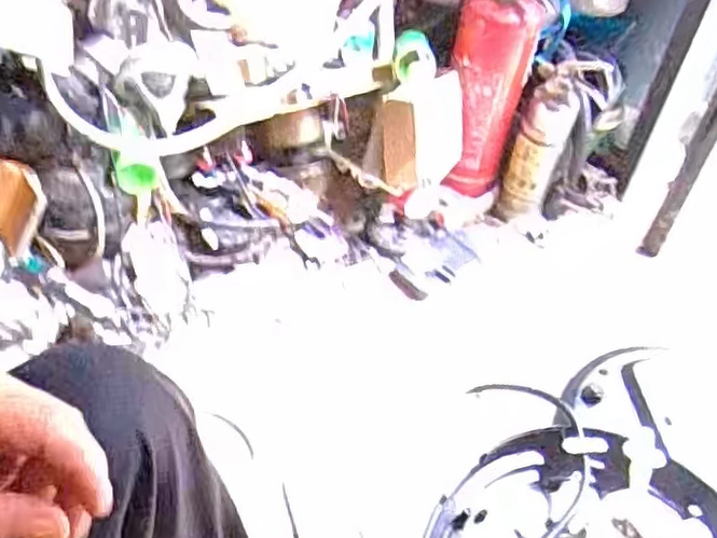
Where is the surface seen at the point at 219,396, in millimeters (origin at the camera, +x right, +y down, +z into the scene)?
(-226, 206, 1156)

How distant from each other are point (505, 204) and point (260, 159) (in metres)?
0.53

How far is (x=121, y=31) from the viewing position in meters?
1.17

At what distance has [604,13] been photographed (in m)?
1.43

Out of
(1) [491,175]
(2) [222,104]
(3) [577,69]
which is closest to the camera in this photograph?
(2) [222,104]

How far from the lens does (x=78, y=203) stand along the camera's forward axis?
3.600ft

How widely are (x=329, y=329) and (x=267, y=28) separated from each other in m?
0.53

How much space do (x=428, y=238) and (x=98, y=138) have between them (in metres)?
0.63

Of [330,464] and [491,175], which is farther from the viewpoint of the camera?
[491,175]

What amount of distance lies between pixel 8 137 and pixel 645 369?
0.94 metres

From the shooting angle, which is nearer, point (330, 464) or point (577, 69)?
point (330, 464)

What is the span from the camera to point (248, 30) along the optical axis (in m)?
1.19

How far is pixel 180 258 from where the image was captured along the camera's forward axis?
1214mm

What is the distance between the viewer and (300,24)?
1.22 m

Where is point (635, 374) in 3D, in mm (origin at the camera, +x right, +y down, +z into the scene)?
(218, 83, 562)

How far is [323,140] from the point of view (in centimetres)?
127.6

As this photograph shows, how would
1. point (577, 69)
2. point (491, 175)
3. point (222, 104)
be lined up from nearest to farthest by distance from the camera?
point (222, 104) < point (577, 69) < point (491, 175)

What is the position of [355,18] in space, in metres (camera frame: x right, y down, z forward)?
(-0.006, -0.435, 1.226)

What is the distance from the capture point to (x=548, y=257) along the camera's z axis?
1.44m

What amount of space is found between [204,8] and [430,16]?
0.44m

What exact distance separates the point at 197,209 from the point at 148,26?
12.20 inches

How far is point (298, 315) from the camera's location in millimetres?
1259

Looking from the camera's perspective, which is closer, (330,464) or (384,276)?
(330,464)
